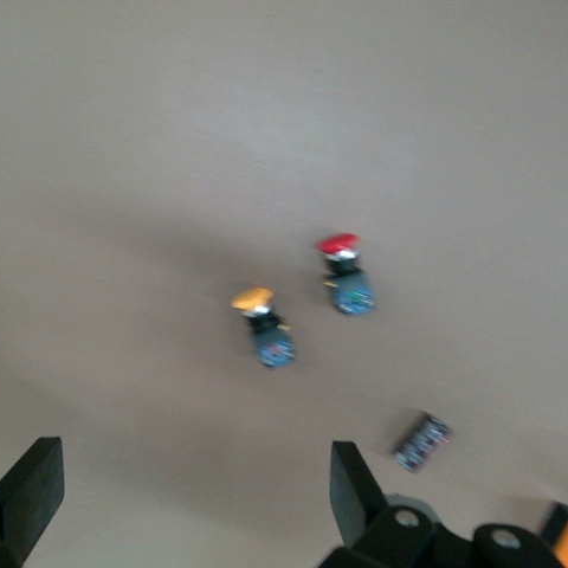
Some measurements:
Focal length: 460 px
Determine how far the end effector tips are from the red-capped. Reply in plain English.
Looks like 0.33 meters.
